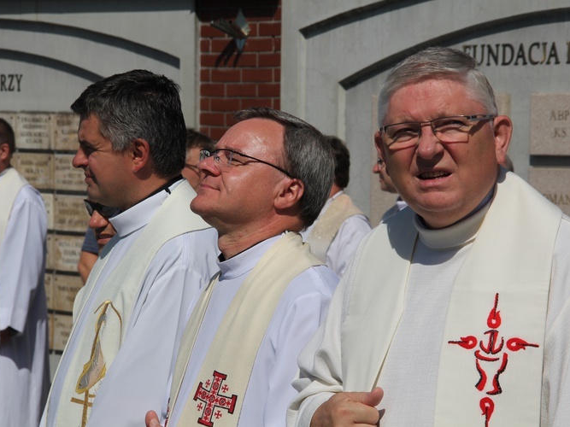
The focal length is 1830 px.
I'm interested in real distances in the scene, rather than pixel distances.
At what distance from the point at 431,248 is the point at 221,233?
1678 mm

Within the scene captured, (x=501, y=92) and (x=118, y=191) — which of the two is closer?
(x=118, y=191)

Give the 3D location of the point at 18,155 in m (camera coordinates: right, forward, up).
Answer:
(-2.49, 17.08, 0.54)

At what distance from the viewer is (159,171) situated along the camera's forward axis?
7672 mm

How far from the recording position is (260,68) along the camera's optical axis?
1367 cm

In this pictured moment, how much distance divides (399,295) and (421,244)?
0.72 ft

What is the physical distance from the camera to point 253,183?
620cm

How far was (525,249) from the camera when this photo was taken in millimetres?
4335

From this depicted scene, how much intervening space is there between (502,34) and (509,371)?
26.2 ft

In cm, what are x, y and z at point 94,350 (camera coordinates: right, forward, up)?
(-74, 715, -53)

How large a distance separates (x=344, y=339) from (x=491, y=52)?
293 inches

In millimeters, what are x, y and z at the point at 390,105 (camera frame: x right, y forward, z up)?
(270, 4703, 277)

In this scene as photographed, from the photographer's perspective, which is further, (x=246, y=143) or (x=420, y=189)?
(x=246, y=143)

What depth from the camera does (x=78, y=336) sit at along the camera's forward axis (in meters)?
7.35

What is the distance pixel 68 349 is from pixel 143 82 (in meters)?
1.16

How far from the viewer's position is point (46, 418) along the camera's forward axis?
7419mm

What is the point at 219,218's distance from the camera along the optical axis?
6141 mm

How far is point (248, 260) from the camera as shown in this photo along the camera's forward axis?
20.3 feet

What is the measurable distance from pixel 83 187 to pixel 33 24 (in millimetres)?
1503

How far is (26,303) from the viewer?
12924 mm

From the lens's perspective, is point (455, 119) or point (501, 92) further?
point (501, 92)

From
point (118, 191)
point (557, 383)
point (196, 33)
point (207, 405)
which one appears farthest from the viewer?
point (196, 33)

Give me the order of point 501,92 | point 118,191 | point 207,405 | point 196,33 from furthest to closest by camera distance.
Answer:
point 196,33
point 501,92
point 118,191
point 207,405
